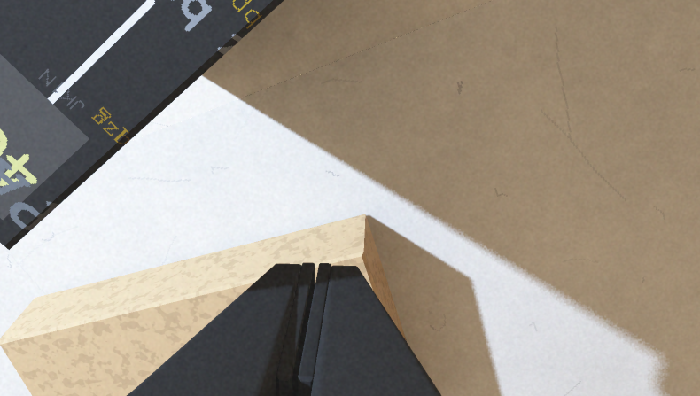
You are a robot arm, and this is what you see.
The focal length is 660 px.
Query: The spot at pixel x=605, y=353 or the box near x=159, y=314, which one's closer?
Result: the box near x=159, y=314
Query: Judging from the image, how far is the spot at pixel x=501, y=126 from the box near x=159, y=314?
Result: 0.105m
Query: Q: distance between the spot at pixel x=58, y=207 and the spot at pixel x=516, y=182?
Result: 0.131m
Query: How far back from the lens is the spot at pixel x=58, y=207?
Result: 0.192m
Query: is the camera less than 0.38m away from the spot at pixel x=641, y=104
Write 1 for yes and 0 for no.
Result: 1
